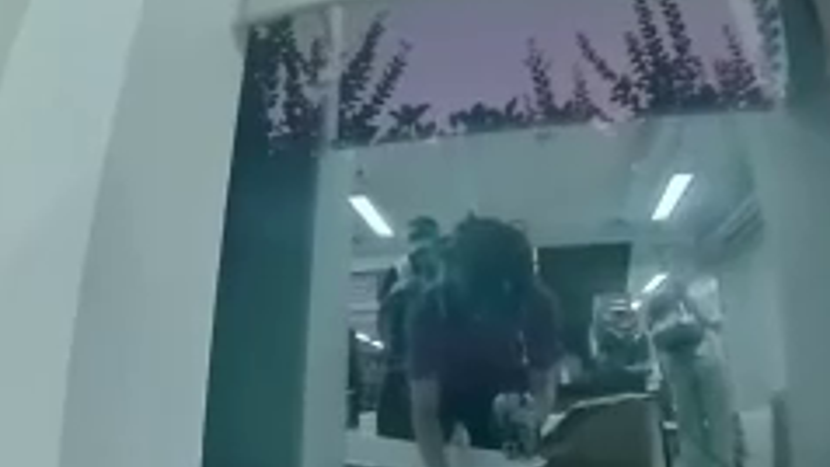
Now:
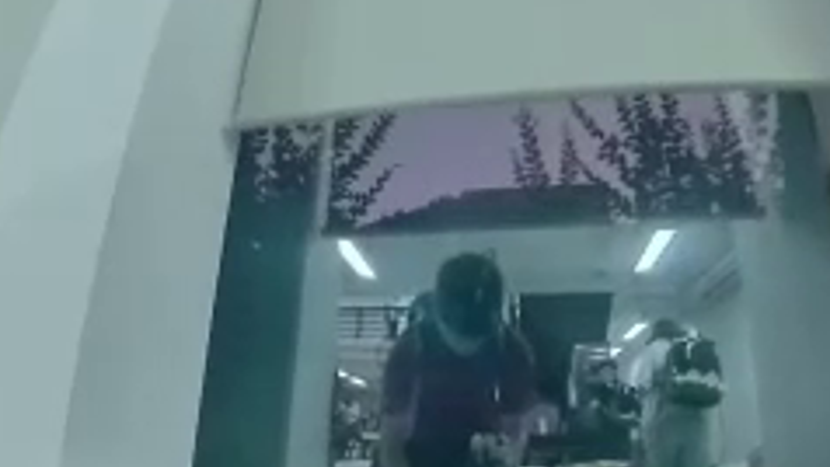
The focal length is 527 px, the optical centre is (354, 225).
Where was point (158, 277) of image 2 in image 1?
[171, 153]
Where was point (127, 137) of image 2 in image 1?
[140, 17]
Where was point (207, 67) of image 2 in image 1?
out of view
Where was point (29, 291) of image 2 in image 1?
[46, 161]
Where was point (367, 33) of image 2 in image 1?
out of view
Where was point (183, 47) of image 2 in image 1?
out of view
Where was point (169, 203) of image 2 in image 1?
[181, 86]
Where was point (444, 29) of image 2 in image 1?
out of view
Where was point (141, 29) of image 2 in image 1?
out of view
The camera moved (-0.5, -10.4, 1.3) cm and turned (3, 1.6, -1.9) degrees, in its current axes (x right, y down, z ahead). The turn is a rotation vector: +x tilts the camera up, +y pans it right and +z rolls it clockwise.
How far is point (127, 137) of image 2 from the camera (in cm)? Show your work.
Same point in image 1: (140, 17)
Lens distortion: too large to triangulate
Estimated depth ~ 47.0 cm
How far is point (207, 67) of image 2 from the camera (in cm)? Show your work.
Same point in image 1: out of view, so can't triangulate
Estimated depth ~ 60.8 cm
